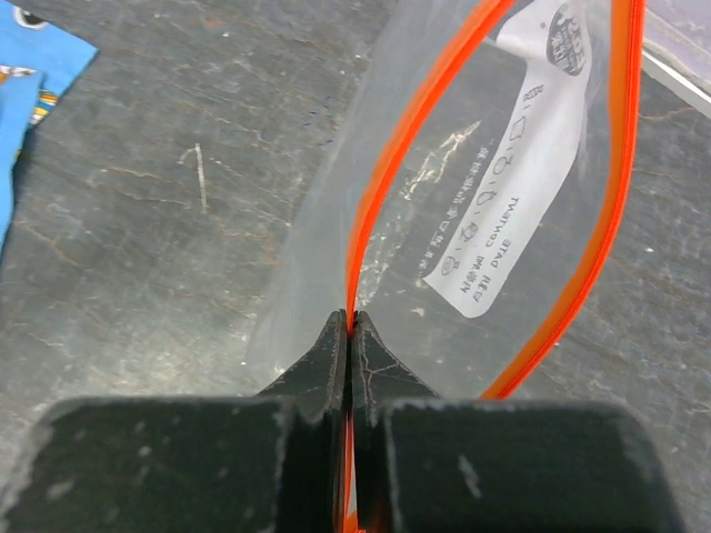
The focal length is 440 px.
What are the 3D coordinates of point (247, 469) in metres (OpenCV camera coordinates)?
(-0.008, 0.015, 0.031)

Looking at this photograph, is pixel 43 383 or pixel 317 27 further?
pixel 317 27

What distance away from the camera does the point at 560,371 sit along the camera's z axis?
0.372 m

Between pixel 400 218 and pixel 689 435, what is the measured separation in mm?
308

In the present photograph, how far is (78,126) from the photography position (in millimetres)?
399

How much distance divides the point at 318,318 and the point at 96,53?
334mm

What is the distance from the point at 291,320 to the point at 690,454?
355 mm

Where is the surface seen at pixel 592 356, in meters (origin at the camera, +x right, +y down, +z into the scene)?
(0.207, 0.078, 0.376)

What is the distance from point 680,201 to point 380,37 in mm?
334

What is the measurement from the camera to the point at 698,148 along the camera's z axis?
1.397 feet

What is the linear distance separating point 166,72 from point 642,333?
19.87 inches

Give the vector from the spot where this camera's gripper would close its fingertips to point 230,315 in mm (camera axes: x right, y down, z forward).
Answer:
(-104, 24, 219)

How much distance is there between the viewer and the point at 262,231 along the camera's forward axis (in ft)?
1.265

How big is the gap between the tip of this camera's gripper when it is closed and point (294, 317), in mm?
228

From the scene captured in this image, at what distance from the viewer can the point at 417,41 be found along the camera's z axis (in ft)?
1.428

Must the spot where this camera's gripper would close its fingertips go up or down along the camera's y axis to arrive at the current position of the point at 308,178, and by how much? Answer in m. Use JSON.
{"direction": "up", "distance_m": 0.099}

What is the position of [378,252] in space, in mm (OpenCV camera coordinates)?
(19, -12, 352)

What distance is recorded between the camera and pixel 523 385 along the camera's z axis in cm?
36.9

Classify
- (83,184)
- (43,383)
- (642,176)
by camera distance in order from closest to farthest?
(43,383) → (83,184) → (642,176)

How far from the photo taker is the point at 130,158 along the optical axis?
39.4 cm

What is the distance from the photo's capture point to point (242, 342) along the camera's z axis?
0.364 m

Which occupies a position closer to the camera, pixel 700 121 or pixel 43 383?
pixel 43 383

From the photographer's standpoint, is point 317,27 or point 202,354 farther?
point 317,27

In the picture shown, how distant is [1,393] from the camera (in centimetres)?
34.6

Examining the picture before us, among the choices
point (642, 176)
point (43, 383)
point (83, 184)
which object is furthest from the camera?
point (642, 176)

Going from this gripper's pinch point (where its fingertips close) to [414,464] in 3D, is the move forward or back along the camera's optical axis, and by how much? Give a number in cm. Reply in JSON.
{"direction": "back", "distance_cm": 11.7}

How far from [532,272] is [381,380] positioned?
33.2cm
